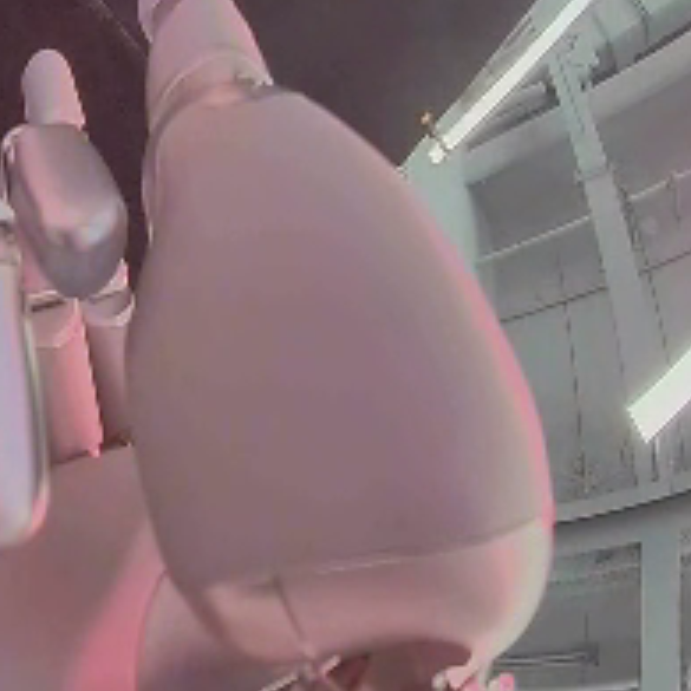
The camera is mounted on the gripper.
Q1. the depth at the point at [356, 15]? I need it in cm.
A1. 93 centimeters.

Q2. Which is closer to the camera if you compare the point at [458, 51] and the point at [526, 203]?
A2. The point at [458, 51].

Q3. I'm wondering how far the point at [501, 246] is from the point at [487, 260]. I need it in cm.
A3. 11 centimeters.

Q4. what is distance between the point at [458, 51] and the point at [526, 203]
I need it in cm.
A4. 191 centimeters.

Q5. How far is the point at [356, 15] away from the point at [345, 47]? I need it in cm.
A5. 6 centimeters.

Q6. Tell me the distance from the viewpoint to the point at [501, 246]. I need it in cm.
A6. 288 centimeters.

